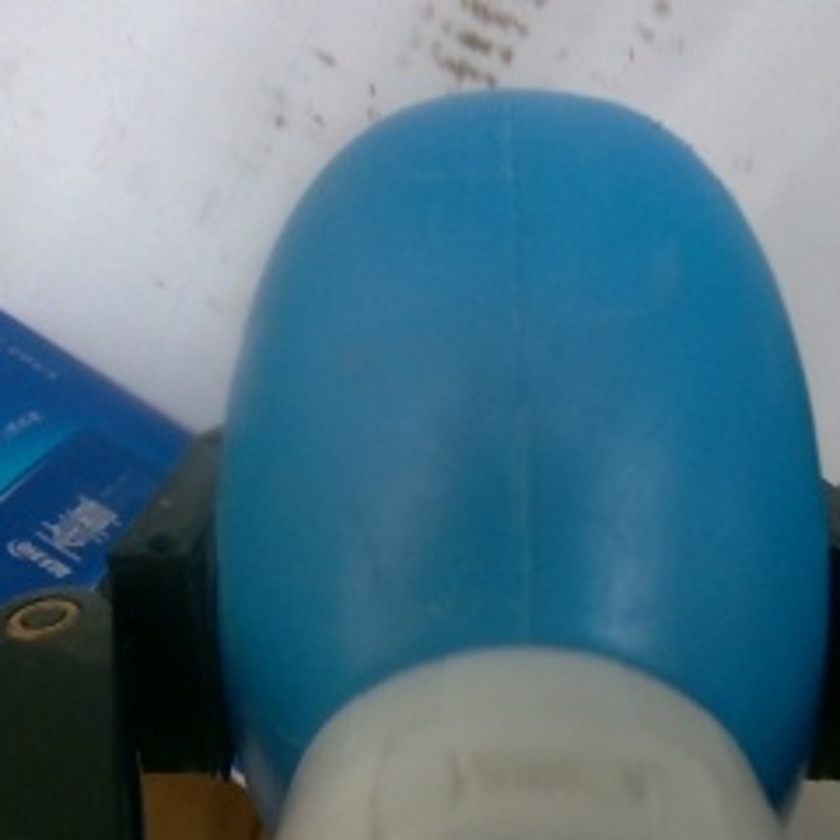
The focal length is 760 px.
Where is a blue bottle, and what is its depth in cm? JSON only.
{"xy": [523, 502], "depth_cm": 6.7}
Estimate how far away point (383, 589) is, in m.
0.07
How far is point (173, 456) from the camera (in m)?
0.35
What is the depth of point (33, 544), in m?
0.26
